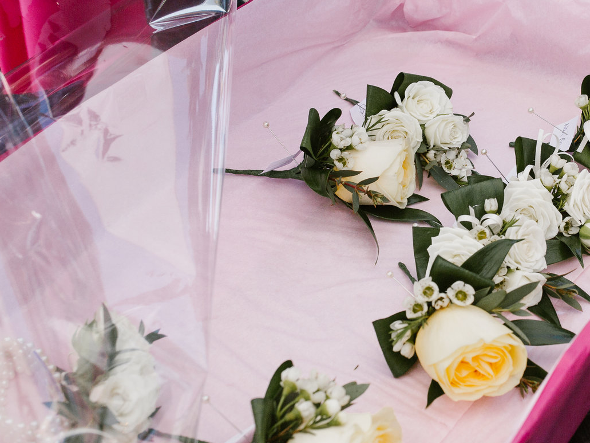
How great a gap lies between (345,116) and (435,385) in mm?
450

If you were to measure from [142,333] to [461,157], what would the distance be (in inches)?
15.8

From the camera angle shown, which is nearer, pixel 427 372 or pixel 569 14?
pixel 427 372

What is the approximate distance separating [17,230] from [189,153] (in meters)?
0.16

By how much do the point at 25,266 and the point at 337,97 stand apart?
50cm

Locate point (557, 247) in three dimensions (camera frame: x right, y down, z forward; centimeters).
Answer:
(23, 2, 88)

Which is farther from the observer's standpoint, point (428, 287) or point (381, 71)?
point (381, 71)

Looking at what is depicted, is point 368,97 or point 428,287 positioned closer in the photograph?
point 428,287

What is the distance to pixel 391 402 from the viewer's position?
0.78 metres

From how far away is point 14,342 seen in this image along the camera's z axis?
715mm

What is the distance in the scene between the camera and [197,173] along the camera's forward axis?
85cm

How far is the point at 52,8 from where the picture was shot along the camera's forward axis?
108 centimetres

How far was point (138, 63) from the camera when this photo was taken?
3.09ft

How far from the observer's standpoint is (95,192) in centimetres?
82

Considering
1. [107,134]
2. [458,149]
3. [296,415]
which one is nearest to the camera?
[296,415]

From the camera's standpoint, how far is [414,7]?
50.1 inches

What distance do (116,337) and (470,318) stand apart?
24cm

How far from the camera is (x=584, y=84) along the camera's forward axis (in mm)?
1016

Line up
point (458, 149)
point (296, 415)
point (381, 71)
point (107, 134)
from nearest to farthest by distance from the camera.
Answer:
1. point (296, 415)
2. point (107, 134)
3. point (458, 149)
4. point (381, 71)

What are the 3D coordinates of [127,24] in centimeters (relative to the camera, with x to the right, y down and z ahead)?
(-15, -18, 98)

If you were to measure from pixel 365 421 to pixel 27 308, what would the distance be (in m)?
0.24

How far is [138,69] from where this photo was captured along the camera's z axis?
36.6 inches

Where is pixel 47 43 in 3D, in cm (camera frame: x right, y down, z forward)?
(-23, -17, 103)
